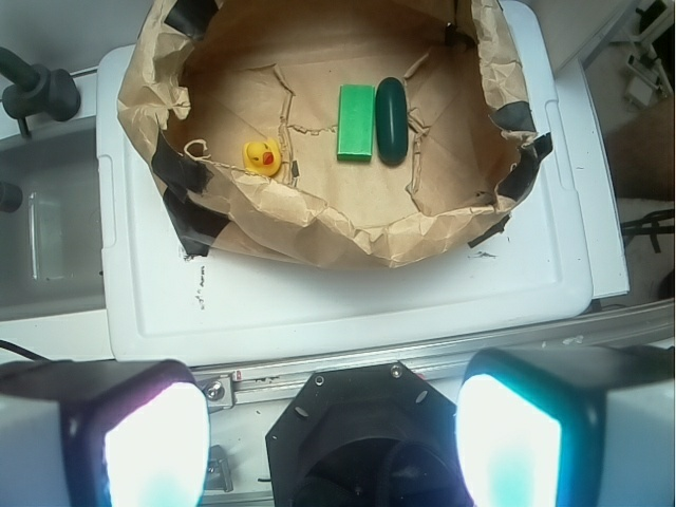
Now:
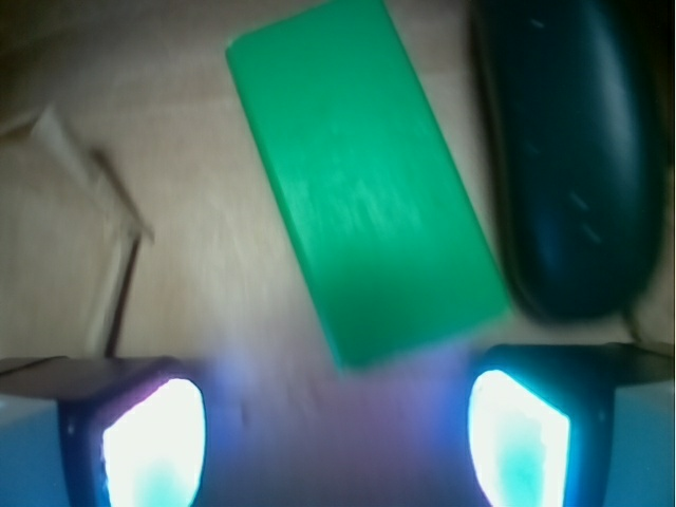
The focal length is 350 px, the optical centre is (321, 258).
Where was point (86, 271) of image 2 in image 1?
[278, 102]
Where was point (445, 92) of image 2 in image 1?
[364, 62]
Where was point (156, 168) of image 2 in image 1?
[295, 79]
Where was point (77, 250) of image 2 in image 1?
[276, 97]
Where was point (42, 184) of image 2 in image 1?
[264, 82]
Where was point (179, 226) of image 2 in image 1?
[301, 92]
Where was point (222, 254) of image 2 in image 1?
[312, 98]
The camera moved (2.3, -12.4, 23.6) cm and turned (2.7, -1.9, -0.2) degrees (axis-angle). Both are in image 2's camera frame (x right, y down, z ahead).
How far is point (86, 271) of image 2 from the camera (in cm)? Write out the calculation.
Same point in image 1: (278, 102)
Lens distortion: too large to triangulate
Depth by eye ≈ 7.0 cm
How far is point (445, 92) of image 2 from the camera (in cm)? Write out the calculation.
Same point in image 1: (364, 62)
Lens distortion: small
Without the rotation = (364, 62) rotated by (-2.7, 1.9, 0.2) degrees = (375, 82)
Shift in x = 375 − 445 = -70 px
Pixels from centre = 375 − 321 = 54 px
Depth = (focal length × move right − pixels from centre × move ahead) / shift = (350 × 2.3 − 54 × 23.6) / (-70) = (805 − 1274.4) / (-70) = -469.4 / (-70) = 6.7 cm
